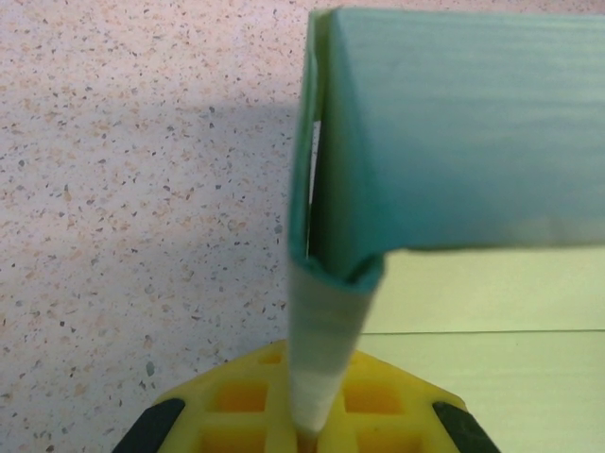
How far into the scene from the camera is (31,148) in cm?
18.3

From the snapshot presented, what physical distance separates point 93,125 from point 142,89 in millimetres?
36

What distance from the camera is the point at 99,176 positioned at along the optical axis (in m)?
0.184

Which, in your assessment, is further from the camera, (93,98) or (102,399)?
(93,98)

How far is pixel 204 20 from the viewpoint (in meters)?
0.245

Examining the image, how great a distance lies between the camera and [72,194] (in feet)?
0.581

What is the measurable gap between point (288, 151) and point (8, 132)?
0.473 feet

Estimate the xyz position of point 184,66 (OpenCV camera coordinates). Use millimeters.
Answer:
(-72, -98, 225)

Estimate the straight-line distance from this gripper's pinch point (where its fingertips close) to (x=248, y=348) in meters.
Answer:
0.076

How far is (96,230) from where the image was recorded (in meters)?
0.172

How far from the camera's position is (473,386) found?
15.3 centimetres

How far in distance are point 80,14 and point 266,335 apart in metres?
0.228

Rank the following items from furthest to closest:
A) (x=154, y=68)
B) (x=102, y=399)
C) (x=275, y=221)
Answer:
(x=154, y=68), (x=275, y=221), (x=102, y=399)

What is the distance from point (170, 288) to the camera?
16.7 cm

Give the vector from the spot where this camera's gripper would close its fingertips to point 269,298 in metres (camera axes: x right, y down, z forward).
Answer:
(-0.017, 0.000, 0.080)

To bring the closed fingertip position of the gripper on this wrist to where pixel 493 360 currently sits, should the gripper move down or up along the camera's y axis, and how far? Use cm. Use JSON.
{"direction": "down", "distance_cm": 2.4}

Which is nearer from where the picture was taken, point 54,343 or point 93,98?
point 54,343

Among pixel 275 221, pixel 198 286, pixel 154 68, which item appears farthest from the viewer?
pixel 154 68

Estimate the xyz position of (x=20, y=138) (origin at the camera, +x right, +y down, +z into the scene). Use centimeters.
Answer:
(-14.3, -4.5, 18.5)

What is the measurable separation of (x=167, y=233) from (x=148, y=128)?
64 millimetres

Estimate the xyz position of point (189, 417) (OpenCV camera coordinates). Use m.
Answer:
(-0.018, 0.031, 0.058)

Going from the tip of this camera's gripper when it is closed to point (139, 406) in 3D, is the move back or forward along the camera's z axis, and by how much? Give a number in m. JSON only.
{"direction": "forward", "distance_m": 0.052}

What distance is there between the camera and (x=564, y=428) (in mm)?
159

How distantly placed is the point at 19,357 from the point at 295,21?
255mm

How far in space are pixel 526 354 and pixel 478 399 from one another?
30mm

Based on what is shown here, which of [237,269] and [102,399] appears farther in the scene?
[237,269]

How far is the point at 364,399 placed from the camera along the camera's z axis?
71 millimetres
